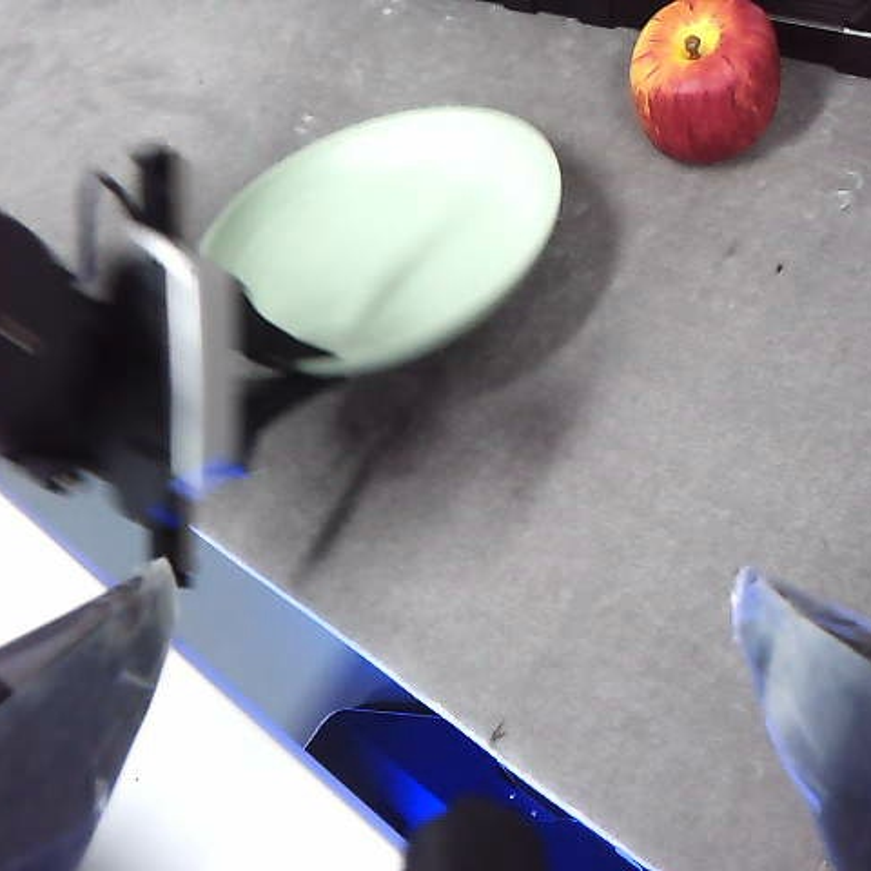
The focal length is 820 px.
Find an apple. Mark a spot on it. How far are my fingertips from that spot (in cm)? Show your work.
Where the fingertips would meet: pixel (460, 590), depth ≈ 13.4 cm
Apple: pixel (704, 77), depth ≈ 36.7 cm
Ahead = object depth - fingertip depth = 36.7 - 13.4 = 23.3 cm
Right of the fingertips ≈ 10.9 cm
Down from the fingertips ≈ -18.5 cm
Total distance = sqrt(ahead^2 + right^2 + down^2) = sqrt(23.3^2 + 10.9^2 + (-18.5)^2) = 31.7 cm
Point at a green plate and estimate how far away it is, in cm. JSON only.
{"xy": [394, 225], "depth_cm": 46.1}
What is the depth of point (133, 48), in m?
0.63
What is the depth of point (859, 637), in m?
0.11
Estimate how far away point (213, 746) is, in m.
0.37
